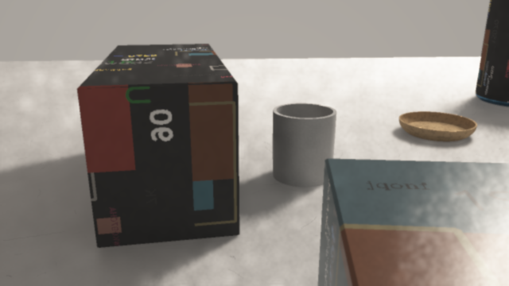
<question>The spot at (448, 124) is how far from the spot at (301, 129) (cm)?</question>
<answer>approximately 18 cm</answer>
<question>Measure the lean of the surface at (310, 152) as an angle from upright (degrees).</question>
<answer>approximately 1 deg</answer>
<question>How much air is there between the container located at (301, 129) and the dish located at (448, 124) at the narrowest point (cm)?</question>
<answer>approximately 9 cm</answer>
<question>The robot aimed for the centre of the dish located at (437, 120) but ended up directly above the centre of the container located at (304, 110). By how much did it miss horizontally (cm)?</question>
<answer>approximately 14 cm</answer>
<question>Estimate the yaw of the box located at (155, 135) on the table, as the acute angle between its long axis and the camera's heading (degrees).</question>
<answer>approximately 10 deg</answer>
